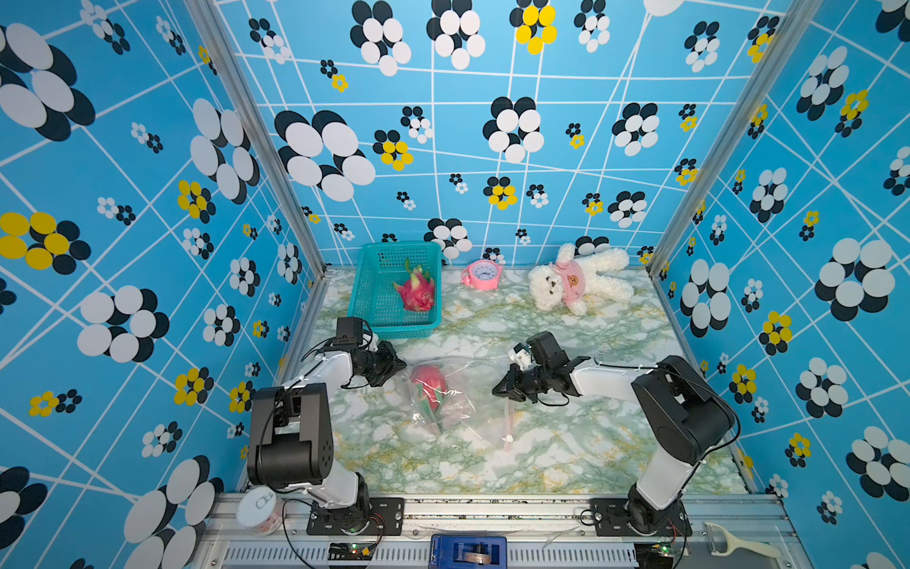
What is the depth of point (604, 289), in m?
1.097
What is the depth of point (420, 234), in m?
1.181
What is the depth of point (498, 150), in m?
0.947
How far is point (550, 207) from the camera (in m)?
1.106
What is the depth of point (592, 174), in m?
0.999
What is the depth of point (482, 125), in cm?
90.2
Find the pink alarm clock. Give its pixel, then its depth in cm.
(482, 274), 117.8 cm
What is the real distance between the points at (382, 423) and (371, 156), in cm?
71.2
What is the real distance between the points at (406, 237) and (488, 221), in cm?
27.9
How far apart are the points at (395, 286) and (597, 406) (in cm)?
66.8
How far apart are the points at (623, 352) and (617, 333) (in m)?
0.066
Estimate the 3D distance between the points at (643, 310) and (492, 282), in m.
0.489
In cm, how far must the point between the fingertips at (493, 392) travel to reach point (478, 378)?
7.4
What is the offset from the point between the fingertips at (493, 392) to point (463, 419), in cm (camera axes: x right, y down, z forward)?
-7.8, 5.1, -5.4
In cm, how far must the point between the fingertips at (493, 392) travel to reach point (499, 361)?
11.0
